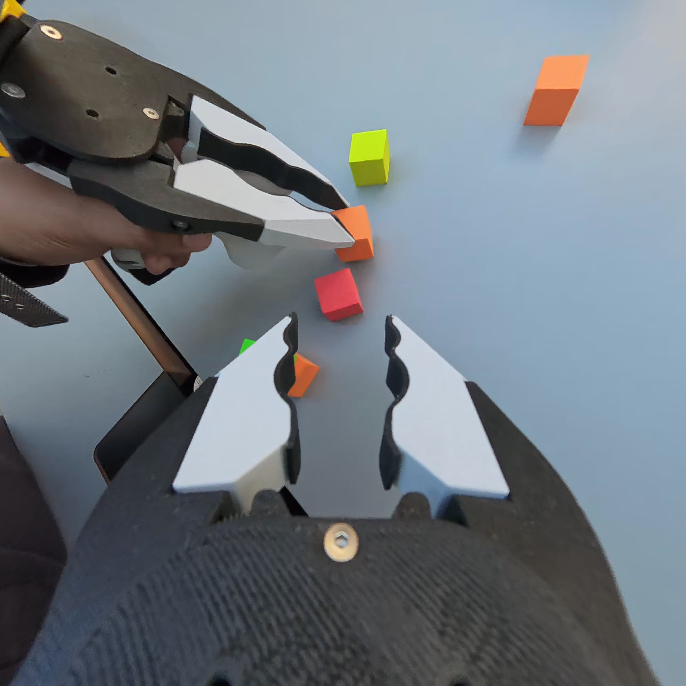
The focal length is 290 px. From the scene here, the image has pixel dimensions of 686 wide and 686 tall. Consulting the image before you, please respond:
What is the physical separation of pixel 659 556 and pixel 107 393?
0.389 meters

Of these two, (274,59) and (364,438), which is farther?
(274,59)

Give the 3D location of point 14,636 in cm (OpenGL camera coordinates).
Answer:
(-20.1, -17.9, -17.6)

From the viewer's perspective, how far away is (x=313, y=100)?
0.876 feet

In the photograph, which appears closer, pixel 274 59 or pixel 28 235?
pixel 28 235

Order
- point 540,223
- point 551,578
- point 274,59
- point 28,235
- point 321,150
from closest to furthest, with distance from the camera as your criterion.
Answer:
point 551,578 → point 28,235 → point 540,223 → point 321,150 → point 274,59

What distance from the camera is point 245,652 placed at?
39 mm

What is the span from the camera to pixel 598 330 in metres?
0.171

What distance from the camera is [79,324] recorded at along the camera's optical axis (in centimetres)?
28.3

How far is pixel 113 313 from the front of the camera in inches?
10.81

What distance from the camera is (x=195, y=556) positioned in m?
0.048

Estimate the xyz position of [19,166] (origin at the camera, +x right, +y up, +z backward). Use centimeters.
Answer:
(-14.1, 7.7, -12.5)

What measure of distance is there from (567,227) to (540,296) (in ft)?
0.166

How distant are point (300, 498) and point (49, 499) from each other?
0.233 m

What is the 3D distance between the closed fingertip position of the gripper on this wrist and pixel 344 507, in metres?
0.125

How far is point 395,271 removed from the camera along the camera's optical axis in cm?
21.2

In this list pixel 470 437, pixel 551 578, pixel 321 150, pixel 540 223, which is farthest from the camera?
pixel 321 150

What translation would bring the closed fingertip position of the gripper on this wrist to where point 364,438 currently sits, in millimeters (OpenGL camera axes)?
(15, -78, -40)

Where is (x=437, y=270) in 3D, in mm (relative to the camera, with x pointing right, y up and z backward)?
(67, 51, -204)

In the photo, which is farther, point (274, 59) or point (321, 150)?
point (274, 59)

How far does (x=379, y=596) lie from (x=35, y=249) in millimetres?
203

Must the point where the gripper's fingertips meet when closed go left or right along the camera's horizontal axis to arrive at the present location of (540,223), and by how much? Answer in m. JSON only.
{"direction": "right", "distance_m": 0.132}

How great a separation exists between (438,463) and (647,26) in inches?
13.48

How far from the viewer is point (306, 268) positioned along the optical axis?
232 millimetres

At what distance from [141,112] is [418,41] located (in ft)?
0.842

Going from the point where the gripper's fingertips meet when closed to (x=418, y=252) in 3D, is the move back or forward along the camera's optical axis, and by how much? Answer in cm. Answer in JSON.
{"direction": "forward", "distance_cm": 5.8}

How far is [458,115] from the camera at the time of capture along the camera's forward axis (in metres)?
0.226
